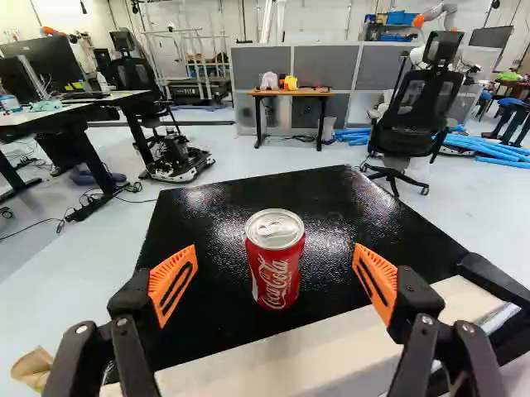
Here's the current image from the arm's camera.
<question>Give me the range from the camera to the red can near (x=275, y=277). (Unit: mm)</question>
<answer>~185 millimeters.</answer>
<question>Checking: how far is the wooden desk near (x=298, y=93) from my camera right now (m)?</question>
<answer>~2.275 meters.</answer>
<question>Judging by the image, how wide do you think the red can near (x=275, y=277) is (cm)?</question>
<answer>~5.1 centimeters.</answer>
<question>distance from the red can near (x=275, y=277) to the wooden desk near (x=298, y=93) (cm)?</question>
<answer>~252.1 centimeters.</answer>
